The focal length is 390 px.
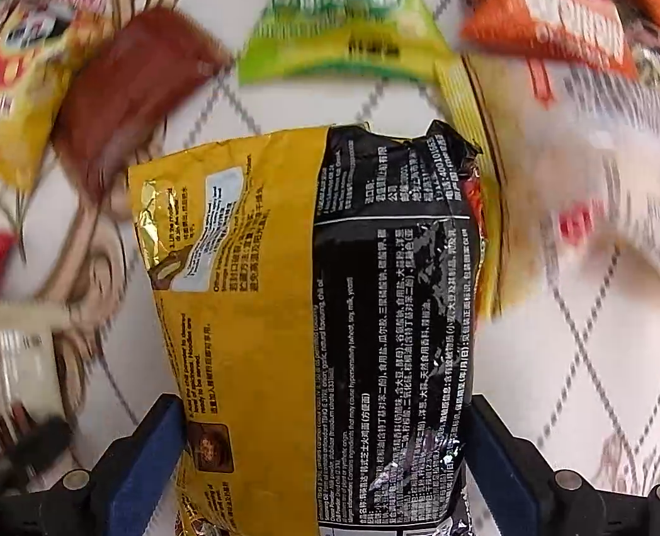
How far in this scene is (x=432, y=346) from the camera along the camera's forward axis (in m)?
0.085

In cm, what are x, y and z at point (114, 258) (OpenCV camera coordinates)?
(-7.7, -0.4, 12.5)

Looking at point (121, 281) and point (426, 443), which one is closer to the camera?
point (426, 443)

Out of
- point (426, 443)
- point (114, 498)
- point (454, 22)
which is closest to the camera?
point (114, 498)

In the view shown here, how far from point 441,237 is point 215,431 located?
7.5 centimetres

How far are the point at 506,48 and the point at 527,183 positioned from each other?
46mm

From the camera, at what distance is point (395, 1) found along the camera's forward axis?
0.101 m

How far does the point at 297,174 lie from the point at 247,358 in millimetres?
47

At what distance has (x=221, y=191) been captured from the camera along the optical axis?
0.328 ft

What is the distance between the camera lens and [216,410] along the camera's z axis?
9.3 centimetres

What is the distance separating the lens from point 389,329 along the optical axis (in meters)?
0.085

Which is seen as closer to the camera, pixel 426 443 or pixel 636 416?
pixel 426 443

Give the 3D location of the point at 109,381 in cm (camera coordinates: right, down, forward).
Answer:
(-8.1, 4.1, 12.2)

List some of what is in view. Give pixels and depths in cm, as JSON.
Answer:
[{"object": "patterned worktop", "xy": [608, 370], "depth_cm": 11.3}]

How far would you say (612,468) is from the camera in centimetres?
11.1

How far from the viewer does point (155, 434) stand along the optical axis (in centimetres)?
8.1

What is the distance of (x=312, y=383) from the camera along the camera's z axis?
0.291 feet

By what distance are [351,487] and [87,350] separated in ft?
0.352
